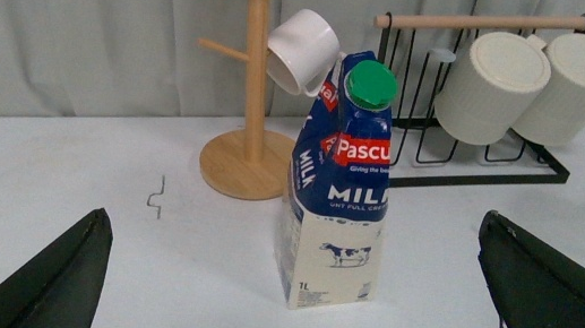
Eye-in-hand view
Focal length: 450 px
Gripper needs to go left or right to reach the green cap? Tell me briefly.
Answer: Right, no doubt.
For alignment with the white mug near (304, 49), would you move the gripper left or right? Tell me briefly.
Answer: Right!
gap between jaw tips and the wooden mug tree in inches? Tell me briefly.
Answer: roughly 16.5 inches
Would the hand remain short of the green cap following a 3 inches forward move along its axis? Write 1 for yes and 0 for no.
Answer: 1
